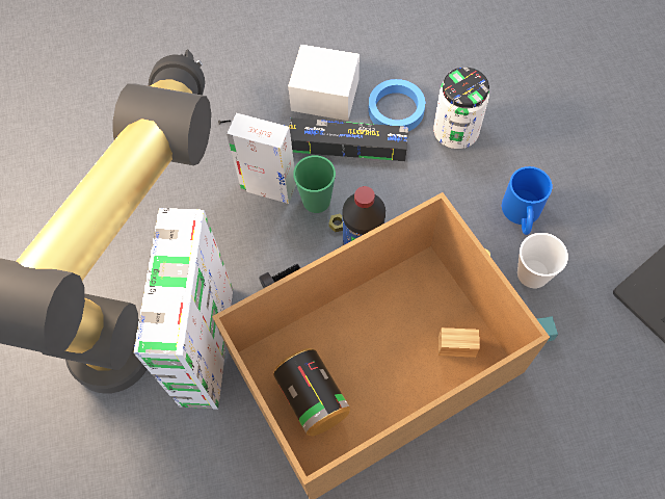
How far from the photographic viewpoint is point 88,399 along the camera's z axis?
119.3 cm

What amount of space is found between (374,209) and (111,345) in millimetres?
427

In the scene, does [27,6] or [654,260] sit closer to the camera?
[654,260]

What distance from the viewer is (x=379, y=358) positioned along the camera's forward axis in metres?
1.21

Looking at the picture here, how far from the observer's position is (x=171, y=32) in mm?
1493

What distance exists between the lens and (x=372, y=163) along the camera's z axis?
1360 millimetres

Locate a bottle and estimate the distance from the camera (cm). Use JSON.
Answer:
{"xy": [362, 213], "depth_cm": 116.3}

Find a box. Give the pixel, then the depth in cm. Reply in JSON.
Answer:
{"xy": [262, 157], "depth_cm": 121.3}

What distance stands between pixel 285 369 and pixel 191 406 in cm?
16.6

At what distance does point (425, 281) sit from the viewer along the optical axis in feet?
4.14

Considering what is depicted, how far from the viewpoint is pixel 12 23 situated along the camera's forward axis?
1.51 meters

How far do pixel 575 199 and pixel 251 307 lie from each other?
0.60 meters

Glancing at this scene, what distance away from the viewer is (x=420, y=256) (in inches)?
50.39

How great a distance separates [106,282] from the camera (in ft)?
4.18

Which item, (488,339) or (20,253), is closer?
(488,339)

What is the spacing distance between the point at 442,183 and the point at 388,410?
1.341 feet

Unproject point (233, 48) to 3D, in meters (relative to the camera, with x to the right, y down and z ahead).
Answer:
(-0.189, -0.383, 1.474)

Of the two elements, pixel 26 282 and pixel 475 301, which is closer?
pixel 26 282

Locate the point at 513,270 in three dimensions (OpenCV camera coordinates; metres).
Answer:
(0.297, 0.035, 1.268)
